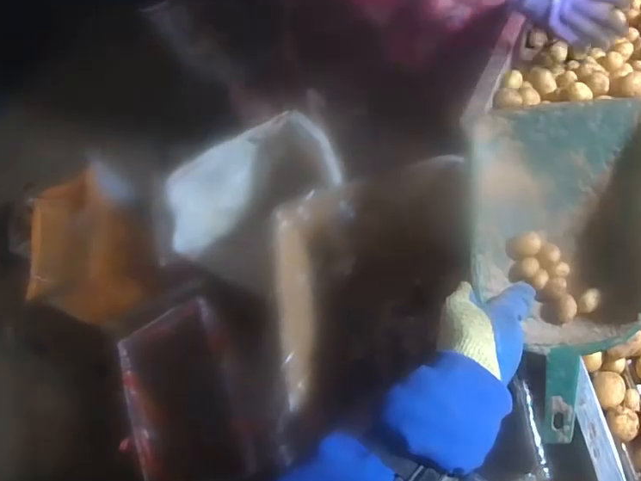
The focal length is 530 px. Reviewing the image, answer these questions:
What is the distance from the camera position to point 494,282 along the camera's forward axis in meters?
0.497

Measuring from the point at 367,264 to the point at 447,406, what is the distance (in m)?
0.336

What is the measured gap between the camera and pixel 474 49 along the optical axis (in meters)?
0.905

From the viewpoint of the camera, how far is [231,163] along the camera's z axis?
0.911 meters

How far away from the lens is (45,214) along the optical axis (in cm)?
110.2

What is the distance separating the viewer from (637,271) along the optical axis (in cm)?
41.6

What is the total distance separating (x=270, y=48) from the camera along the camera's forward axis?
1213mm

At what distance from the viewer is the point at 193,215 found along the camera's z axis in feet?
2.894

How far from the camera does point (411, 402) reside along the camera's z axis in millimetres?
400

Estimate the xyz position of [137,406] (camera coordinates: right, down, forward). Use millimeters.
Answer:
(-299, 276, 798)

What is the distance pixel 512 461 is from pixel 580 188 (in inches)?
11.13

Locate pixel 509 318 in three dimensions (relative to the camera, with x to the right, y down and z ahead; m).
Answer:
(0.160, 0.071, 0.432)

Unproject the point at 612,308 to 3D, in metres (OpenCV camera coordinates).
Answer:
(0.266, 0.072, 0.435)

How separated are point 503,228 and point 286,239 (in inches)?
10.73

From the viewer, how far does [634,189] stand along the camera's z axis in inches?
16.90

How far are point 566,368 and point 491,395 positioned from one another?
73mm
